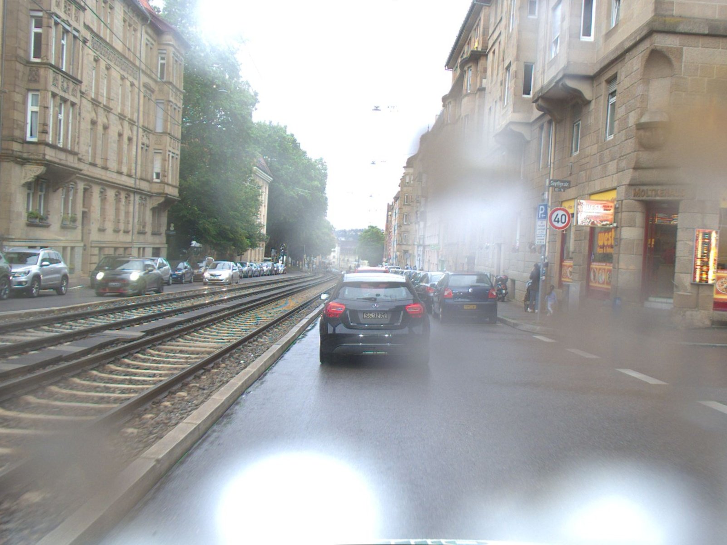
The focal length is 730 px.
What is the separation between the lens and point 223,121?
227ft

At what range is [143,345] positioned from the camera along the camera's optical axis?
12718 millimetres

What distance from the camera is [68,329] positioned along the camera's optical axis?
1607 cm

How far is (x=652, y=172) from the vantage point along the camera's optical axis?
18675 millimetres

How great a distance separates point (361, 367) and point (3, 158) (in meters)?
28.3

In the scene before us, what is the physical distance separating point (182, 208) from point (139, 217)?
7609 millimetres

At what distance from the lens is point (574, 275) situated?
78.3 feet

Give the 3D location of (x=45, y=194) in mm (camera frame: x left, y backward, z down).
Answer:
(16037, -37660, -3758)

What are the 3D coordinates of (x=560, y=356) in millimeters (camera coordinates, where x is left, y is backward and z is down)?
(-3485, -12827, 1411)

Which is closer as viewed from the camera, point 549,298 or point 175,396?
point 175,396

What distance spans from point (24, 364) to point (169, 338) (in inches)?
186

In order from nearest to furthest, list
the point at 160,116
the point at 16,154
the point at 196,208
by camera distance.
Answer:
the point at 16,154 < the point at 160,116 < the point at 196,208

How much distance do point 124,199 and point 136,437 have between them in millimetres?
44924

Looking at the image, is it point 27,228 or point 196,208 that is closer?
point 27,228

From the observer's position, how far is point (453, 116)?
62098 millimetres

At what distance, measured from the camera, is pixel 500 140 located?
3491 centimetres

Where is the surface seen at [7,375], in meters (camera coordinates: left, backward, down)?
(4.36, -9.18, 1.21)

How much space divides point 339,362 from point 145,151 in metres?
45.5

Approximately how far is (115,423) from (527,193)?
26967mm

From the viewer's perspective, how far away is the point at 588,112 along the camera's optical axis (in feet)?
76.9

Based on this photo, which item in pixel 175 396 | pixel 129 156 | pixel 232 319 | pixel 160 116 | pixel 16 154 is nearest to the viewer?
pixel 175 396

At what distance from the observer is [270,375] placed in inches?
409

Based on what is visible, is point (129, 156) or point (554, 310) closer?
point (554, 310)
